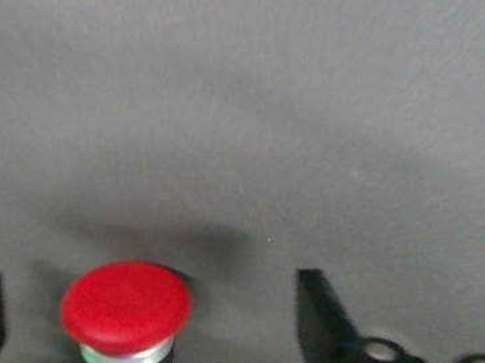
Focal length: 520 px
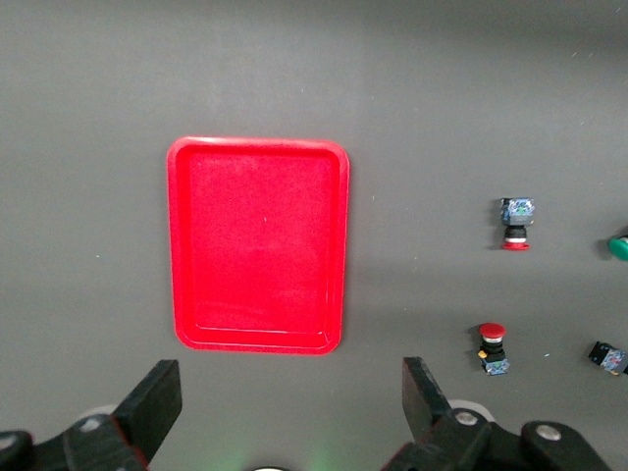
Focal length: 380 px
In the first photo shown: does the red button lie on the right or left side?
left
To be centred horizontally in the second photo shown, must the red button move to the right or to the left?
left
